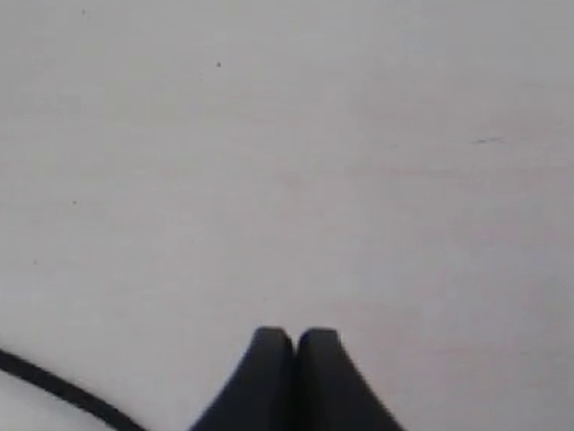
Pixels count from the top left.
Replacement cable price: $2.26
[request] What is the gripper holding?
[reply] Nothing visible
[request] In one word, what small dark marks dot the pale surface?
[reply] Specks
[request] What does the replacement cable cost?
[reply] $2.26
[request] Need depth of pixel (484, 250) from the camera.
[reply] about 347 millimeters
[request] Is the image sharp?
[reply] No, the image looks somewhat soft and blurry.
